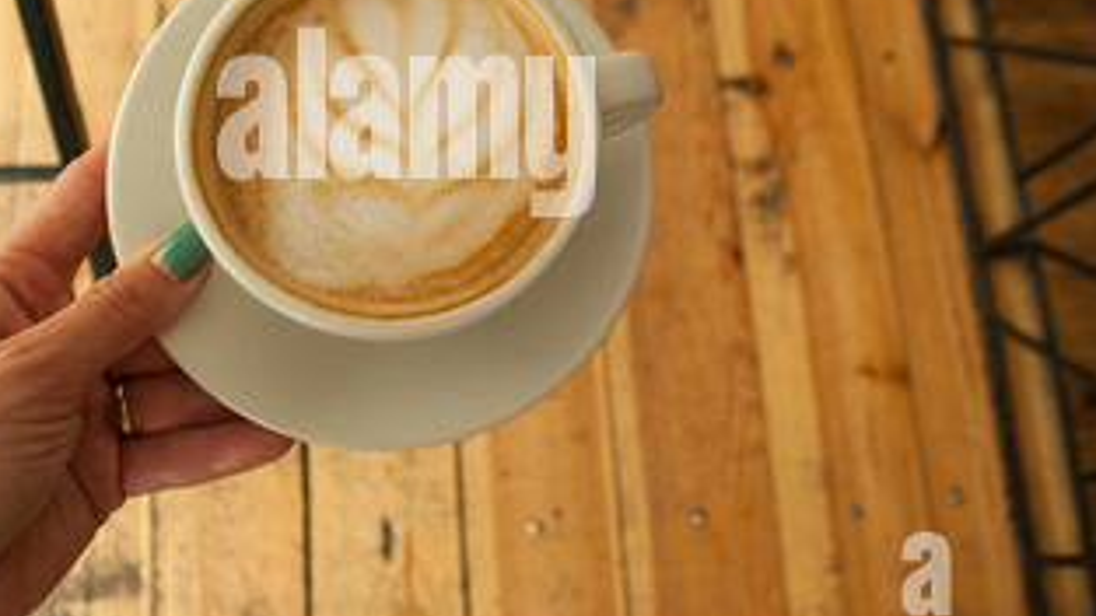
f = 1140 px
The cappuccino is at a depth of 30.4 cm.
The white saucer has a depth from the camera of 31.5 cm.
